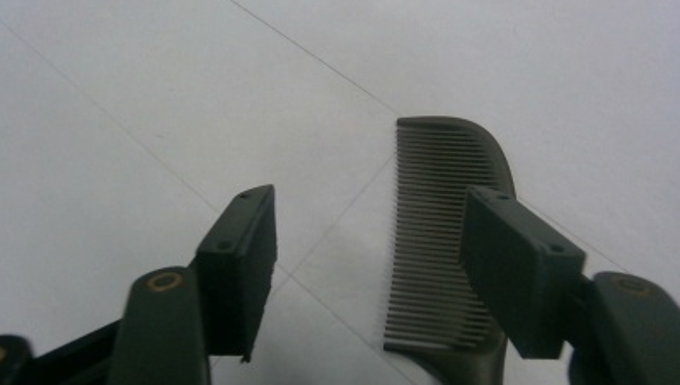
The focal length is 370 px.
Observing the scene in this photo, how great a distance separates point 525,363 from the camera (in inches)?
5.89

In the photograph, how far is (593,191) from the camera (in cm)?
16.9

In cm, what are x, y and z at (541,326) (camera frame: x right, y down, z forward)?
(3.9, 2.6, 7.1)

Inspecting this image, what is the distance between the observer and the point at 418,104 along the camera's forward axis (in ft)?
0.608

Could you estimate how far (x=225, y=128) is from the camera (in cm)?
18.4

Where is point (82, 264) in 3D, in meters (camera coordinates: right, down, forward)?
(-0.118, 0.033, 0.166)

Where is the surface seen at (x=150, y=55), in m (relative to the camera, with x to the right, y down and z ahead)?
(-0.102, -0.074, 0.199)

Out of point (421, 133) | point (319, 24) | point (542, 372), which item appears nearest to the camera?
point (542, 372)

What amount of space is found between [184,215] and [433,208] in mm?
115

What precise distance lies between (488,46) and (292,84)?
0.341 feet

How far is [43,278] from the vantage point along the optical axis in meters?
0.165

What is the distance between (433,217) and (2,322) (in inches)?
7.73

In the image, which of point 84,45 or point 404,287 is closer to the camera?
point 404,287

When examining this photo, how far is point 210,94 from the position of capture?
0.191 m

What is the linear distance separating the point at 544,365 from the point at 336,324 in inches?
3.37

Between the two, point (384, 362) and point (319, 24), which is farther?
point (319, 24)

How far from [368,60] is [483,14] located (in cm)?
6.8

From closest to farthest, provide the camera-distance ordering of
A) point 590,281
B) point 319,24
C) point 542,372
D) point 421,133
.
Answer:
point 590,281 < point 542,372 < point 421,133 < point 319,24

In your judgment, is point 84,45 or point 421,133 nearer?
point 421,133

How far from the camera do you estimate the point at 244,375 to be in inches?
5.96

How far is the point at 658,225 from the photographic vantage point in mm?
164

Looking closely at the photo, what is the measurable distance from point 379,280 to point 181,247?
0.090 metres

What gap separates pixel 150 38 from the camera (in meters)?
0.202
